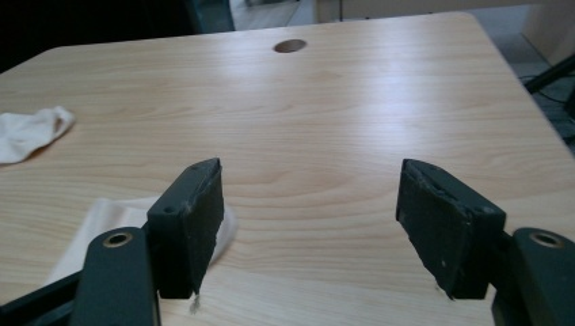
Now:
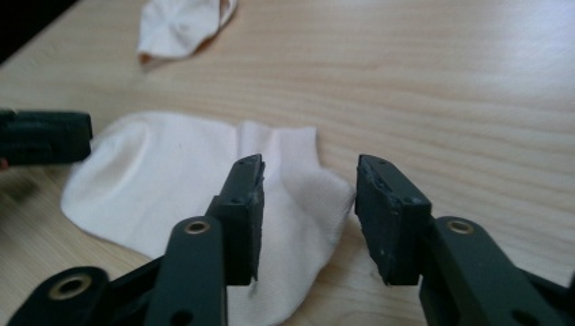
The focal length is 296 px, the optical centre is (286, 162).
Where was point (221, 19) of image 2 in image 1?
[56, 133]
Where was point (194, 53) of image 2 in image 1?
[27, 159]
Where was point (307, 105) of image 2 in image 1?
[95, 191]
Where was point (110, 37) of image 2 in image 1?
out of view
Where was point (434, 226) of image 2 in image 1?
on the gripper
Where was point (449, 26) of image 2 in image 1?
[191, 139]
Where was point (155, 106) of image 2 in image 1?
out of view
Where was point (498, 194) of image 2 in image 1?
hidden
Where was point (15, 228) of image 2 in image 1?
out of view
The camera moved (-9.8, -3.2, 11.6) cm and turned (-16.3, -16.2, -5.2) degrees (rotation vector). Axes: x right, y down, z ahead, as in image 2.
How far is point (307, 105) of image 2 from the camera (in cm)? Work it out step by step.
In image 1: (95, 191)
Lens distortion: small
Without the rotation = (95, 191) rotated by (16.3, 16.2, 5.2) degrees = (197, 95)
Disparity in x = 197 - 307 = -110 px
Pixels from centre = 197 - 286 = -89 px
Depth = (focal length * move right - pixels from centre * move ahead) / disparity = (296 * (-9.8) - (-89) * 11.6) / (-110) = (-2900.8 - (-1032.4)) / (-110) = -1868.4 / (-110) = 17.0 cm
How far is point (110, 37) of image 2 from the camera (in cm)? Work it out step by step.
In image 1: out of view, so can't triangulate
Estimated depth ≈ 31.7 cm
